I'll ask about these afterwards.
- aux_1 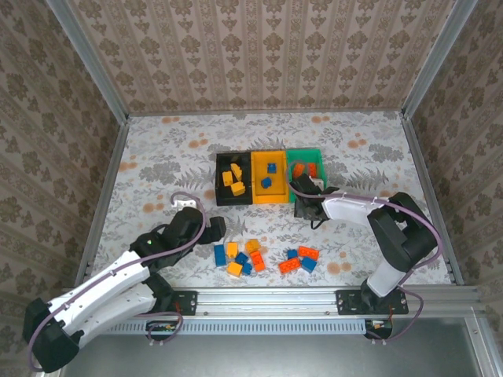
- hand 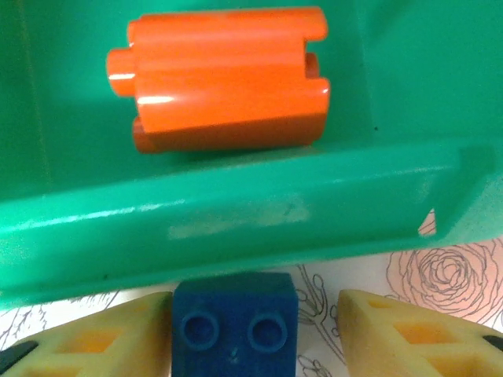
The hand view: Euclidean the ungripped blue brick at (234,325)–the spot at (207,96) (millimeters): 53
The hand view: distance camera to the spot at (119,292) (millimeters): 95
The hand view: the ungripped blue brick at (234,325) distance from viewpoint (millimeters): 73
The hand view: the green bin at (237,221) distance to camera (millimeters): 53
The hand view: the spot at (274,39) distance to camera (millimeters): 59
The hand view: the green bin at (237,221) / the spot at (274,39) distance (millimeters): 36
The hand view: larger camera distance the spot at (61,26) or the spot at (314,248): spot at (61,26)
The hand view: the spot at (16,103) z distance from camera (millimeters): 86
